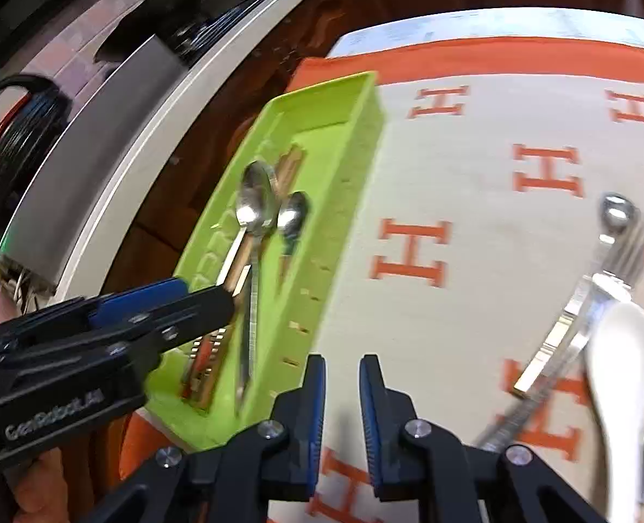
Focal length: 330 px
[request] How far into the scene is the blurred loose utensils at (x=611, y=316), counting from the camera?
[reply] 11.9 cm
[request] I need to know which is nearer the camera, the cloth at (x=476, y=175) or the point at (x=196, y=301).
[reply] the point at (x=196, y=301)
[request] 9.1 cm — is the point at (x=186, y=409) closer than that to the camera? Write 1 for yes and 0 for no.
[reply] 0
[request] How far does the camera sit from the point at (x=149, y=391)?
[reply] 21.5 cm
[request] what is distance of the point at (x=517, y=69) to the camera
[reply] 22.6 cm
